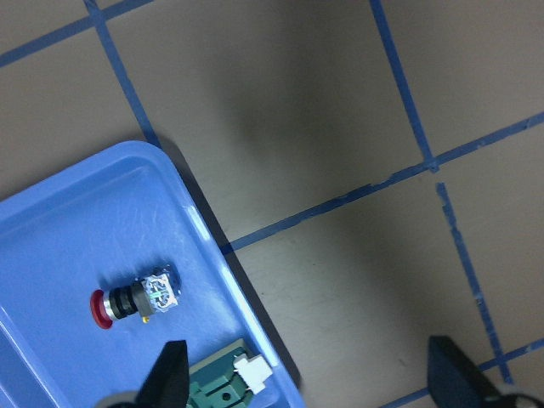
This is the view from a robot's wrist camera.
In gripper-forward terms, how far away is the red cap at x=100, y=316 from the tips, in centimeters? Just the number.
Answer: 19.8
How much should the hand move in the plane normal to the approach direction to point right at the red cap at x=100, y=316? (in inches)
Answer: left by 6.9 / down by 2.7
